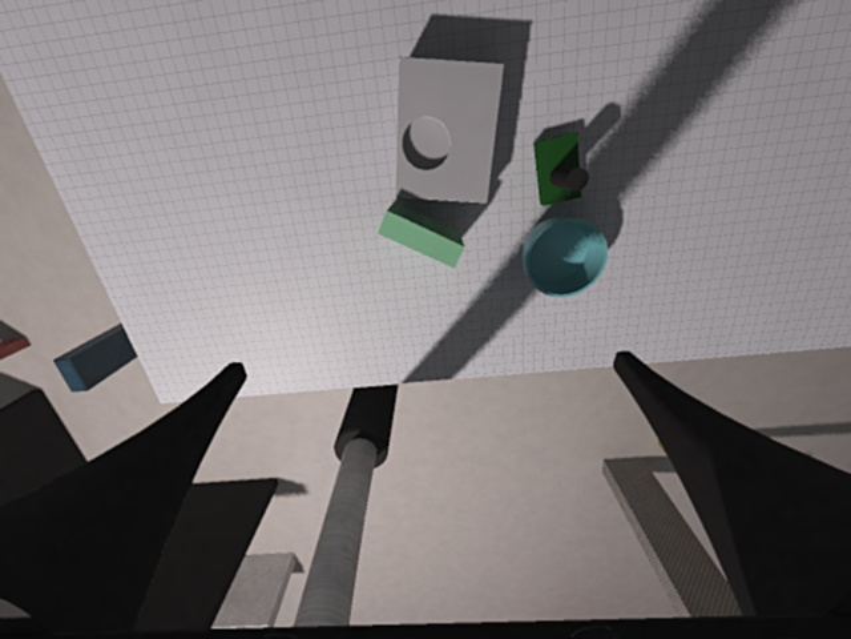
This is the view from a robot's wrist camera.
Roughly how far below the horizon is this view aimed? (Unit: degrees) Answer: Roughly 66°.
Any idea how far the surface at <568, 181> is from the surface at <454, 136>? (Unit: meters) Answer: Roughly 0.127 m.
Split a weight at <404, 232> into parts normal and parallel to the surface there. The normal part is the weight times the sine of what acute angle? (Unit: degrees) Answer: Roughly 90°.
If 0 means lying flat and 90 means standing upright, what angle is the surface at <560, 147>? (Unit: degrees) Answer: Roughly 0°.
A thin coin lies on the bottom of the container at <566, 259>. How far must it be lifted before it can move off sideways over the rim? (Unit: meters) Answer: Roughly 0.041 m.
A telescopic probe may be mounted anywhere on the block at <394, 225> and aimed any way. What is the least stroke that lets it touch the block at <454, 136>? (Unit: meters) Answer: Roughly 0.012 m.
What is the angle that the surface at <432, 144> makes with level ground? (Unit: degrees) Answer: Roughly 0°.
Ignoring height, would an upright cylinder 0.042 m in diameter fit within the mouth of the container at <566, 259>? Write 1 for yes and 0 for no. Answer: 1
